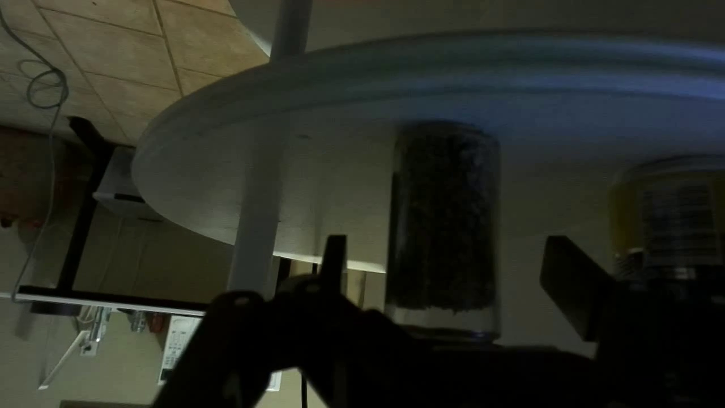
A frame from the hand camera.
**Question:** Can you tell if the spot at pixel (431, 50) is closer to the camera than the spot at pixel (155, 276)? Answer yes or no.
**Answer:** Yes.

**Question:** Tell me how far into the scene the spot at pixel (303, 147) sits, measured from the camera. Answer in a sentence.
**Answer:** From the look of it, the spot at pixel (303, 147) is 19.7 cm from the camera.

**Question:** Give the depth of the spot at pixel (410, 116) relative to the camera. Answer in a sentence.
**Answer:** The spot at pixel (410, 116) has a depth from the camera of 16.2 cm.

**Question:** Distance of the spot at pixel (491, 188) from the lens? Answer in a sentence.
**Answer:** In this image, the depth of the spot at pixel (491, 188) is roughly 16.9 cm.

**Question:** What is the distance between the camera and the spot at pixel (469, 206)? Answer in a sentence.
**Answer:** From where the picture was taken, the spot at pixel (469, 206) is about 16.1 cm away.

**Question:** How far away from the viewer does the spot at pixel (575, 312) sit? Answer in a sentence.
**Answer:** The distance between the lens and the spot at pixel (575, 312) is 13.7 cm.

